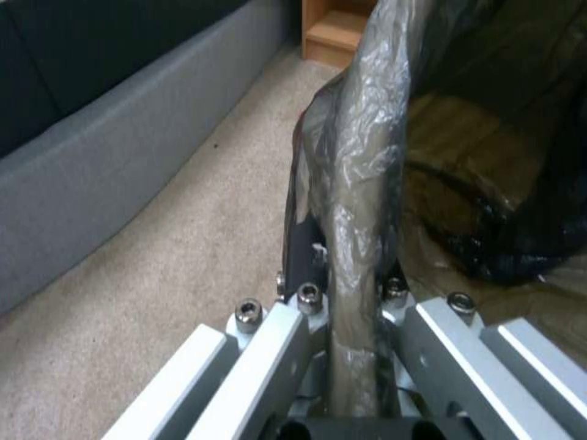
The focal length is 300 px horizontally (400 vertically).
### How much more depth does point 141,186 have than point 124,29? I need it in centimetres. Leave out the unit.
10.4

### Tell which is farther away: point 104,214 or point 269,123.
point 269,123

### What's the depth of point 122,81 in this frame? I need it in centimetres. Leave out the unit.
51.8

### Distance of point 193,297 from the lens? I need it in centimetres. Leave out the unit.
50.7

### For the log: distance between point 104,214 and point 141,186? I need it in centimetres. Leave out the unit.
7.8

